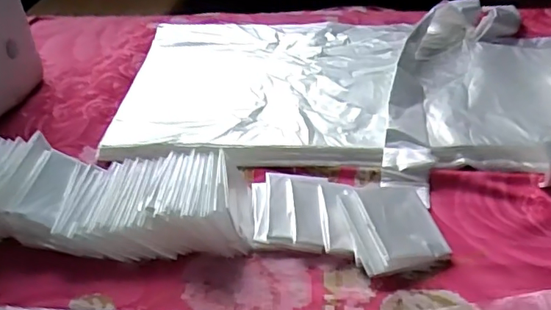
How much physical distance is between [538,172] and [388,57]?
25.0 centimetres

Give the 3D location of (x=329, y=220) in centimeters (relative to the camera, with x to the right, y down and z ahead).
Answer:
(5.0, 6.1, 48.6)

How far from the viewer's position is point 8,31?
25.62 inches

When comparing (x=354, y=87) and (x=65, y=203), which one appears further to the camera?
(x=354, y=87)

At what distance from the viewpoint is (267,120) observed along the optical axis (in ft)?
1.979

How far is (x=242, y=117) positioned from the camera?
0.609 m

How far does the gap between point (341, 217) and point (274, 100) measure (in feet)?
0.681

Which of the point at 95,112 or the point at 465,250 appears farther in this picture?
the point at 95,112

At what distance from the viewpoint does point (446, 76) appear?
0.658 metres

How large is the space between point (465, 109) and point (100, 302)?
1.428ft

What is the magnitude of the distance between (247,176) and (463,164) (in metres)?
0.225

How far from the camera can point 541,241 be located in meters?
0.472

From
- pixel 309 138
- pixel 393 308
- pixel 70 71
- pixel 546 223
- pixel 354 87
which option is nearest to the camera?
pixel 393 308

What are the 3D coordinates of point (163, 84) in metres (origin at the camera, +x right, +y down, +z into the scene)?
(-0.143, -0.090, 0.671)

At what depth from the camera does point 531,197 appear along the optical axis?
0.506 m

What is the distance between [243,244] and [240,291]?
0.043 m

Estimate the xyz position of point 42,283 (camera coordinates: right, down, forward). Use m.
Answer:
(-0.204, 0.113, 0.461)

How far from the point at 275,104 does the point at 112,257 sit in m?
0.263

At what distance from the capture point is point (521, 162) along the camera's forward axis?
53.5cm

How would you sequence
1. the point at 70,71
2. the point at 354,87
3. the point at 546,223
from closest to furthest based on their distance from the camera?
the point at 546,223, the point at 354,87, the point at 70,71

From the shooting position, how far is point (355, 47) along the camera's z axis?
0.719m

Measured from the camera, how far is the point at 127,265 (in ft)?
1.555

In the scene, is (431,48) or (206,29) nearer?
(431,48)
